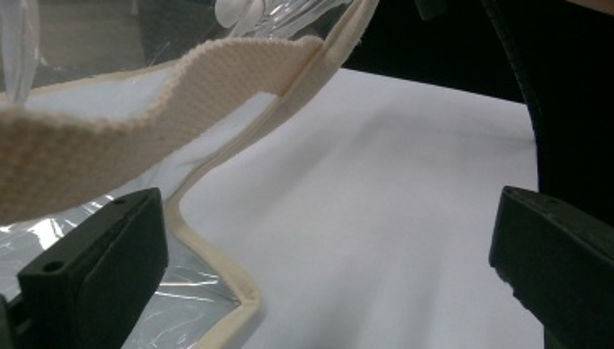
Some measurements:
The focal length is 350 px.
Which is the far one, point (451, 313) or point (18, 98)? point (18, 98)
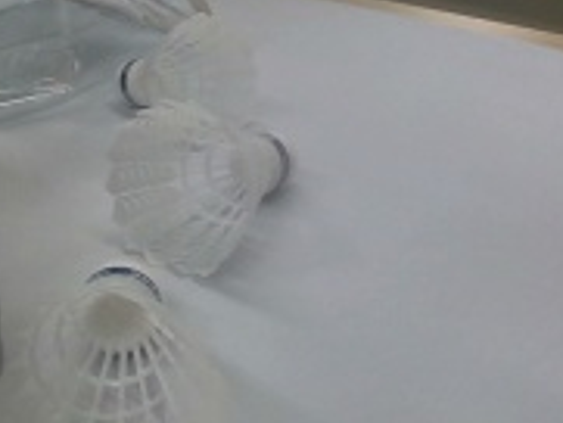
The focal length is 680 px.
Which is the far one, point (45, 222) or point (340, 141)? point (340, 141)
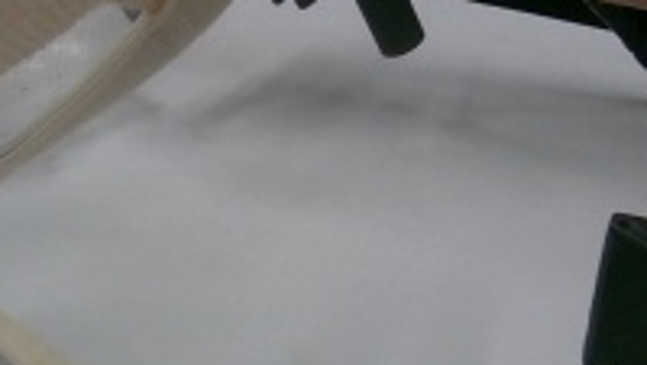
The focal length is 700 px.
Which is the far one, point (289, 130) or point (88, 163)? point (289, 130)
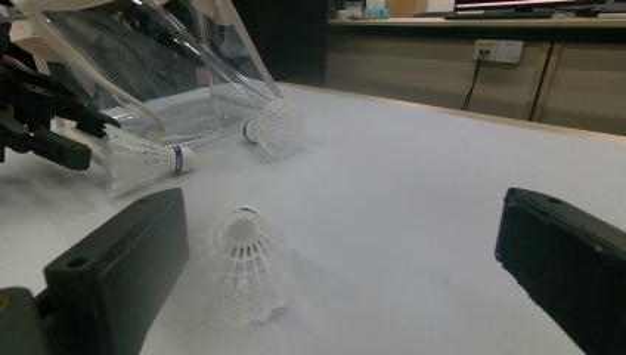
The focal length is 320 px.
Which is the far one, point (56, 93) or point (610, 45)? point (610, 45)
